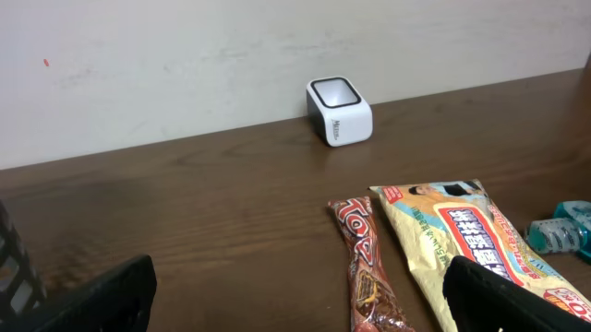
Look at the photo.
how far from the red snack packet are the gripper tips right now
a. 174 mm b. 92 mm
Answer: a. 174 mm
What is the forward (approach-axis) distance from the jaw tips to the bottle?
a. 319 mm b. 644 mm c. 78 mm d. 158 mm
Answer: d. 158 mm
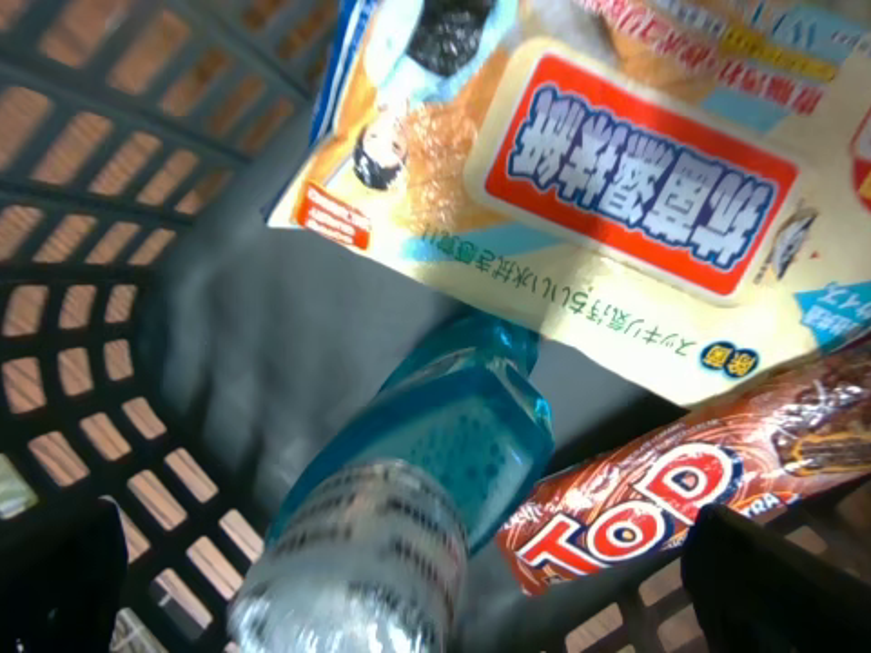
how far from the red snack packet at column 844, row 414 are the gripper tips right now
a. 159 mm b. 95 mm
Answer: a. 159 mm
